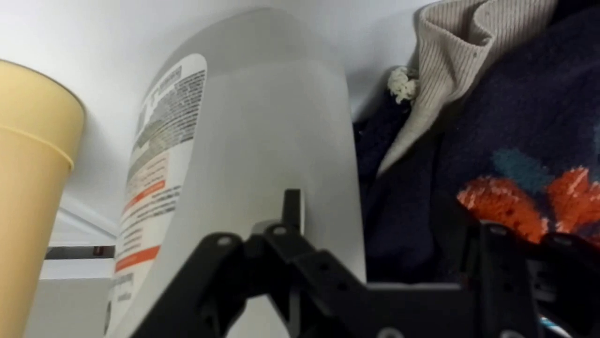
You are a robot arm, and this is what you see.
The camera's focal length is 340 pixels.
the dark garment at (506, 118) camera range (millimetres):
222
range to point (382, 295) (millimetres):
85
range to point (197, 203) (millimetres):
157
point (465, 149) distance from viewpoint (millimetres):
225
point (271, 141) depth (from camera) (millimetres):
164
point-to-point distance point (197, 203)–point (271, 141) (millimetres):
45
